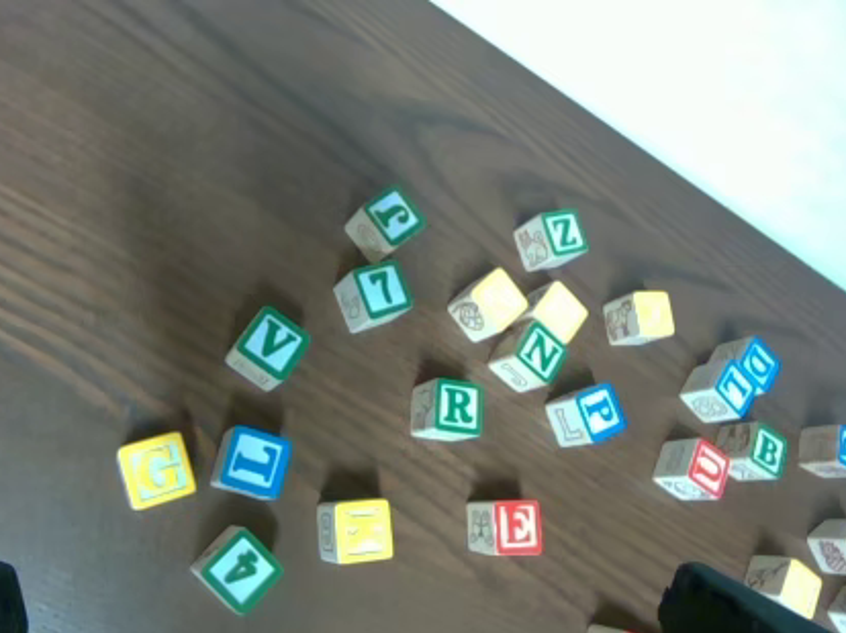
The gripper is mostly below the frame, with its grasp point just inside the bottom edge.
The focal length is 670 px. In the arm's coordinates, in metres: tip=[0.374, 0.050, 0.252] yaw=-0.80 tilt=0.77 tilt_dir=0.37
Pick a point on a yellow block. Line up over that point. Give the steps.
Yellow block: pixel (558, 309)
Spot straight below the gripper: (149, 549)
Error right in the image ~ 0.229 m
Error up in the image ~ 0.143 m
Image right, in the arm's axes = (cos(yaw), sin(yaw)) = (cos(-0.80), sin(-0.80)) = (0.697, -0.717)
Image up, in the arm's axes = (-sin(yaw), cos(yaw)) = (0.717, 0.697)
Move = error right * image right + error up * image up = 0.229 * (0.697, -0.717) + 0.143 * (0.717, 0.697) = (0.262, -0.065) m
New position = tip + move = (0.374, 0.050) + (0.262, -0.065) = (0.636, -0.015) m
Length of the move = sqrt(0.262**2 + (-0.065)**2) = 0.270 m
Lined up before the move (within 0.02 m)? 0.270 >= 0.02, so no
